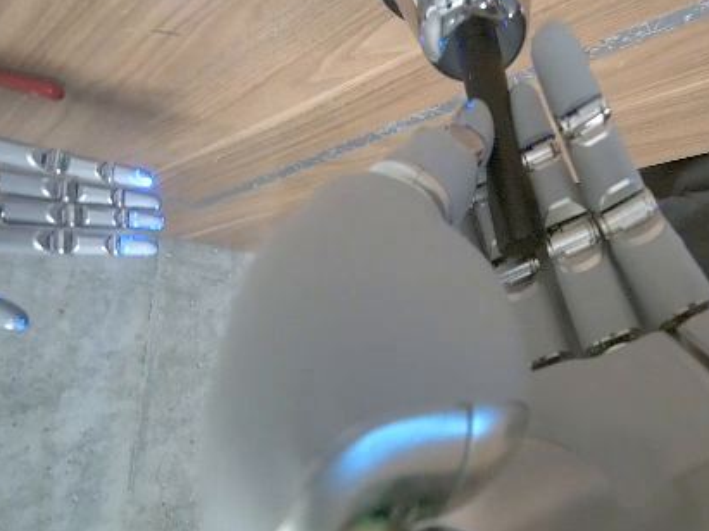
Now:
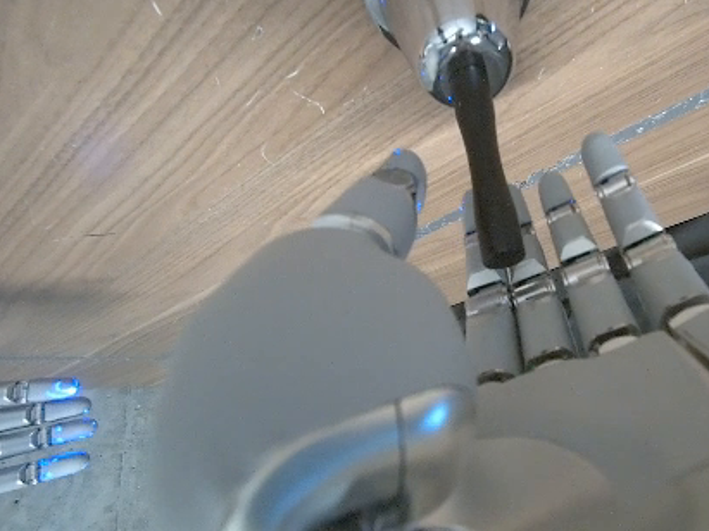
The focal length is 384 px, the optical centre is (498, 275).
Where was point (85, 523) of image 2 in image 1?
[119, 344]
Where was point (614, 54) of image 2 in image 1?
out of view
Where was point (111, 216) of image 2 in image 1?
[181, 11]
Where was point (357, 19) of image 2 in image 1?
out of view
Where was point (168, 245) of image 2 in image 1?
[225, 62]
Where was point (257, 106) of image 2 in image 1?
out of view
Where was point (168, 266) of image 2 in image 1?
[220, 88]
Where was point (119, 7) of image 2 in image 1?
out of view
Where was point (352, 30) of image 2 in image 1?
out of view
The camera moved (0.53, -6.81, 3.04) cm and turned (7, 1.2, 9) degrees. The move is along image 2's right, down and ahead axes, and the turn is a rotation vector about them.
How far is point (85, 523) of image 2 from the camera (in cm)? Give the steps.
In image 1: (119, 344)
Lens distortion: small, but non-square pixels can throw off triangulation
Estimated depth ≈ 64.0 cm
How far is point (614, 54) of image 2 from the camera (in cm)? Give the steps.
In image 1: out of view, so can't triangulate
Estimated depth ≈ 23.2 cm
